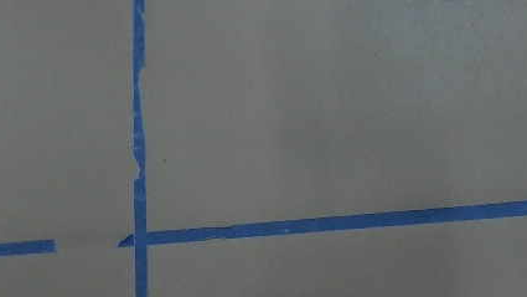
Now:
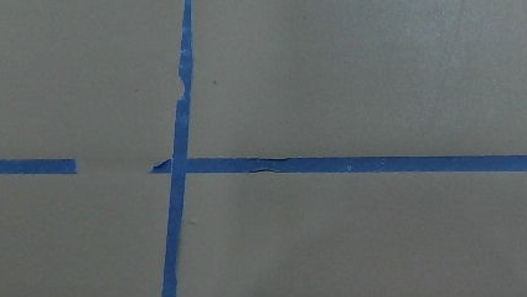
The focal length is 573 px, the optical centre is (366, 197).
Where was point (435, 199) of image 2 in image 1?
[364, 253]
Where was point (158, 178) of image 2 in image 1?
[123, 251]
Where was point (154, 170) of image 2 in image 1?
[120, 245]
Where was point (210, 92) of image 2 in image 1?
[161, 170]
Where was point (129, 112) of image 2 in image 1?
[94, 194]
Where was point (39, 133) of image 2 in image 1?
[20, 218]
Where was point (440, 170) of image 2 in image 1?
[367, 227]
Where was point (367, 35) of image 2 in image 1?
[294, 106]
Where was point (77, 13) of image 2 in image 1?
[42, 107]
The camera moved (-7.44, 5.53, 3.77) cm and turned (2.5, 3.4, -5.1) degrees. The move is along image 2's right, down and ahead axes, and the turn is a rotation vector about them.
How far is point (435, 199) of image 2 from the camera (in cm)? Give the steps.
In image 1: (364, 253)
Lens distortion: small
Without the rotation = (364, 253) rotated by (-2.5, -3.4, 5.1) degrees = (324, 277)
Shift in x = 324 − 435 = -111 px
Pixels from centre = 324 − 366 = -42 px
Depth = (focal length × move right − pixels from centre × move ahead) ÷ shift = (573 × (-7.44) − (-42) × 3.77) ÷ (-111) = (-4263.12 − (-158.34)) ÷ (-111) = -4104.78 ÷ (-111) = 37.0 cm
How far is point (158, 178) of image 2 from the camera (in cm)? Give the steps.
In image 1: (123, 251)
Lens distortion: small
Without the rotation = (123, 251) rotated by (-2.5, -3.4, 5.1) degrees = (76, 254)
Shift in x = 76 − 158 = -82 px
Pixels from centre = 76 − 366 = -290 px
Depth = (focal length × move right − pixels from centre × move ahead) ÷ shift = (573 × (-7.44) − (-290) × 3.77) ÷ (-82) = (-4263.12 − (-1093.3)) ÷ (-82) = -3169.82 ÷ (-82) = 38.7 cm
